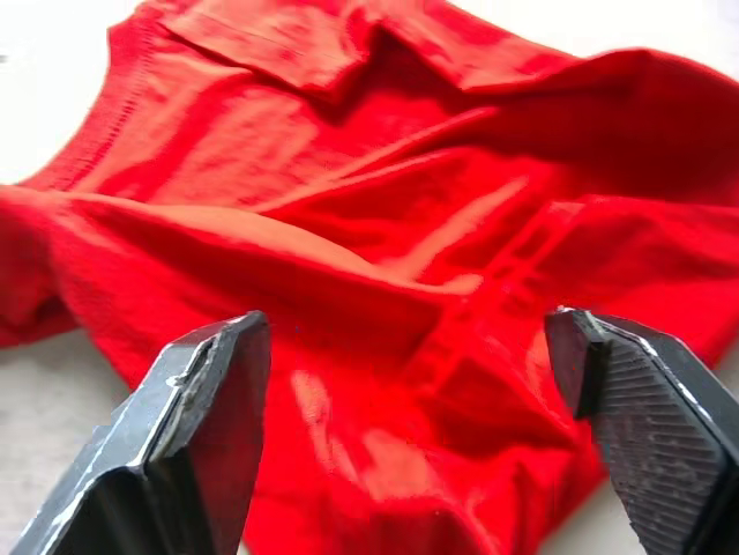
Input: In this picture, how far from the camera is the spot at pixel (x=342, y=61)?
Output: 211 millimetres
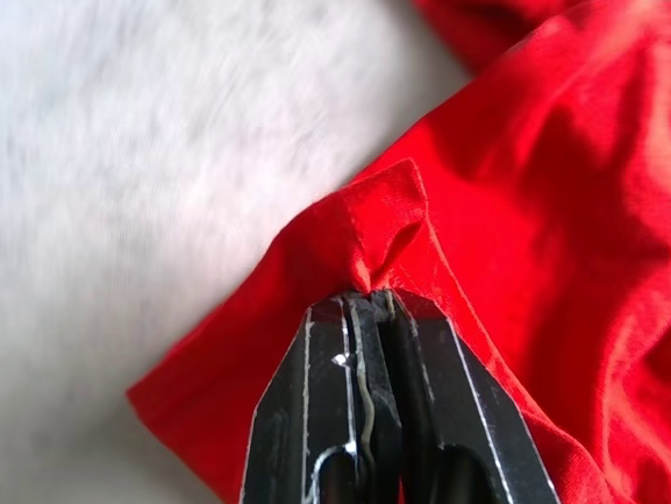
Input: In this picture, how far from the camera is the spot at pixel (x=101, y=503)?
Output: 116 millimetres
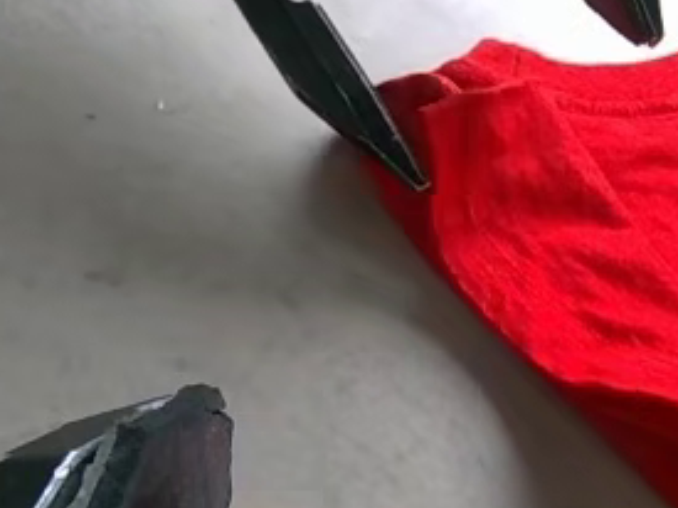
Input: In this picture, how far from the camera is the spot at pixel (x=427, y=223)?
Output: 247 millimetres
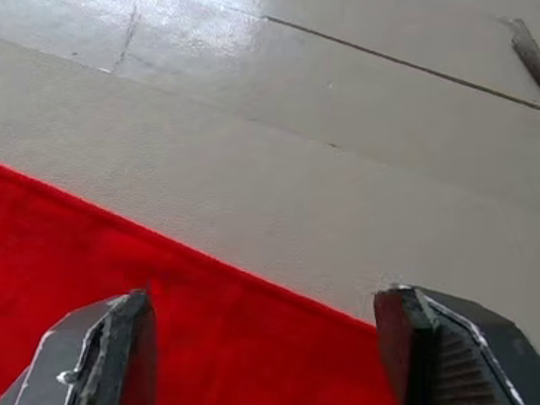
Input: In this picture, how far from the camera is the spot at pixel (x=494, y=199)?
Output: 153 millimetres
